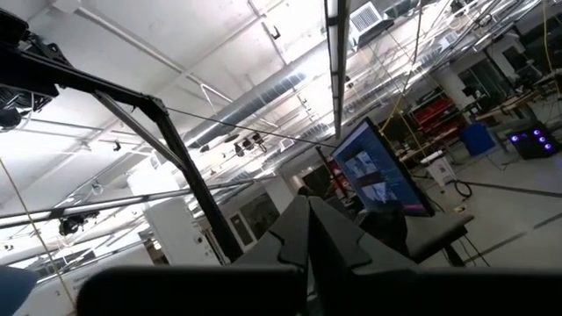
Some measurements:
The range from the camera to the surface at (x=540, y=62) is 4.07 metres.
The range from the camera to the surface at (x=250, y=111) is 3.92 metres.
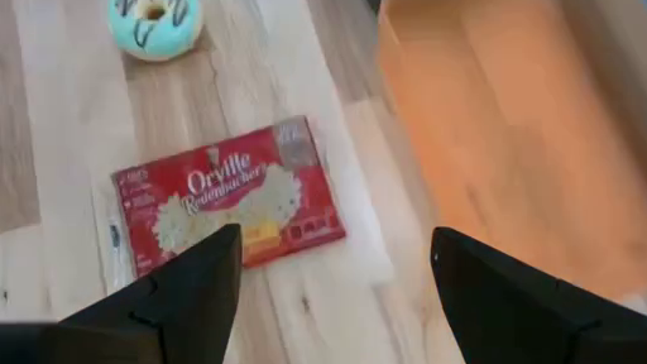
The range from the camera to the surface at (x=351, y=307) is 0.32 metres.
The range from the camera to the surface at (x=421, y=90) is 0.36 metres.
